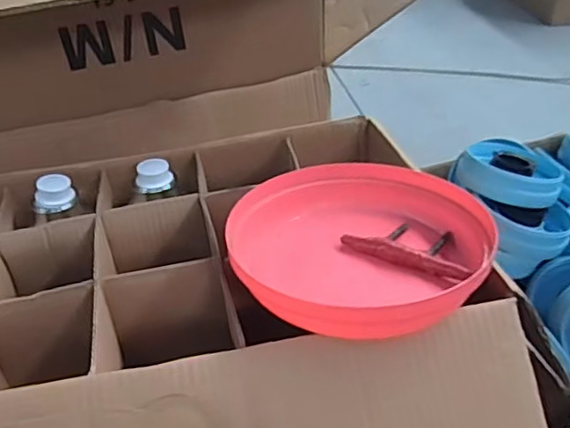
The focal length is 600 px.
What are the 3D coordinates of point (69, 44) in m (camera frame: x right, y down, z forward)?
(-0.283, -0.222, 0.769)

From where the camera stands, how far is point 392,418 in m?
0.472

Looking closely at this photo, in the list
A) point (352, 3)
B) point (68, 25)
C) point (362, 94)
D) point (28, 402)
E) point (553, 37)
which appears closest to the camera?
point (28, 402)

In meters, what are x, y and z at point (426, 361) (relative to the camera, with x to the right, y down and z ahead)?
(0.113, 0.118, 0.481)

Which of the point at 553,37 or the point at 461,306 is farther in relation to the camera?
the point at 553,37

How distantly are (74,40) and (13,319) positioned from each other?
393mm

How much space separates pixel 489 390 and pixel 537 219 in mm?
376

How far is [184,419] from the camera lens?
1.485 feet

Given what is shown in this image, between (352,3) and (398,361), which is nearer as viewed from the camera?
(398,361)

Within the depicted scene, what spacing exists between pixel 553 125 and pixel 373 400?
1.622m

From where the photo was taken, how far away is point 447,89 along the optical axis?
1927mm

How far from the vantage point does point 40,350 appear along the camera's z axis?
573 millimetres

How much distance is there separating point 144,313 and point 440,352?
0.283 m

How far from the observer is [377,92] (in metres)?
1.941

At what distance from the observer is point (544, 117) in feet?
6.110

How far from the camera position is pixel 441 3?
7.871 ft

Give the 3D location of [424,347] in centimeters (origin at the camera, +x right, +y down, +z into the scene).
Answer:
(11.2, 10.7, 48.2)

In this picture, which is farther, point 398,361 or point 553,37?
point 553,37

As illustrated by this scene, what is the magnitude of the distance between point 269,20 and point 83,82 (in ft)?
0.893

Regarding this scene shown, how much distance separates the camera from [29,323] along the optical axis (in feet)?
1.828

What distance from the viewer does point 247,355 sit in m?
0.461

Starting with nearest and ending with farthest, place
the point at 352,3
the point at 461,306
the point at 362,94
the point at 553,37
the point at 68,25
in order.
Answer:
1. the point at 461,306
2. the point at 68,25
3. the point at 352,3
4. the point at 362,94
5. the point at 553,37

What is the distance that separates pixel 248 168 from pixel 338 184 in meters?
0.192
